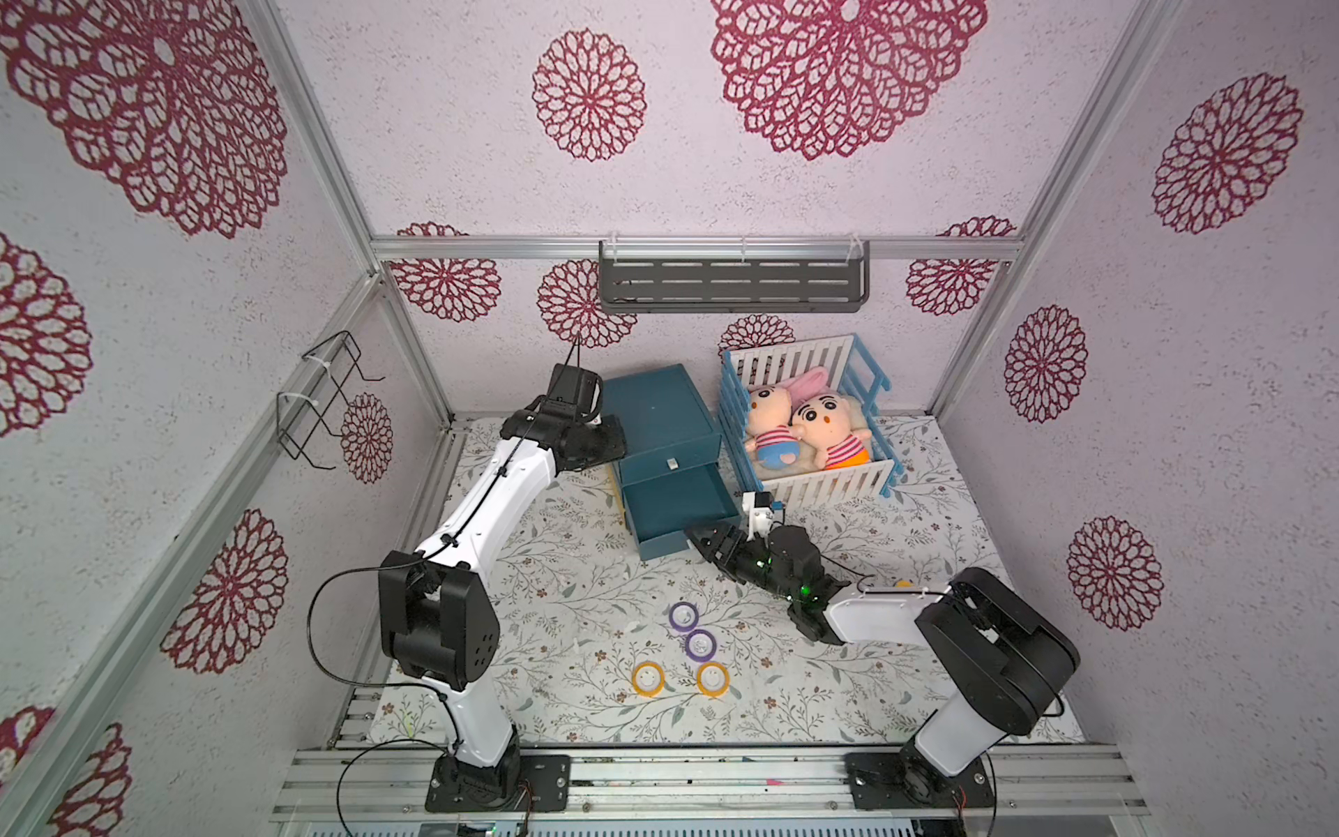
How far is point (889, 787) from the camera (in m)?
0.748
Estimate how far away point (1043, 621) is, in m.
0.491
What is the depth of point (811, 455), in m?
1.067
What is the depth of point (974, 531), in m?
1.034
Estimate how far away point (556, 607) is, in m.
0.936
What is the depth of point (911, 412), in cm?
127.6
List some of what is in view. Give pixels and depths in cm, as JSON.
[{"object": "plush doll blue striped shirt", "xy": [779, 449], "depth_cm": 103.8}, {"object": "aluminium base rail", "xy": [782, 782], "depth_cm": 76.8}, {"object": "plush doll orange striped shirt", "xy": [824, 422], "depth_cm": 102.0}]
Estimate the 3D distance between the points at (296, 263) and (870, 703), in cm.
112.2
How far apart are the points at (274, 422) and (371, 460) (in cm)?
28.6
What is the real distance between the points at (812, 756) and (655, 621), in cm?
32.0
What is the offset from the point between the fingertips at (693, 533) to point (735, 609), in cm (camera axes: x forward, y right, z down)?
5.4, 7.8, 14.3
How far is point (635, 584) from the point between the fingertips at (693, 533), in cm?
17.3
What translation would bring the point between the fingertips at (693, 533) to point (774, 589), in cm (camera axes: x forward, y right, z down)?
-11.6, 11.2, 6.6
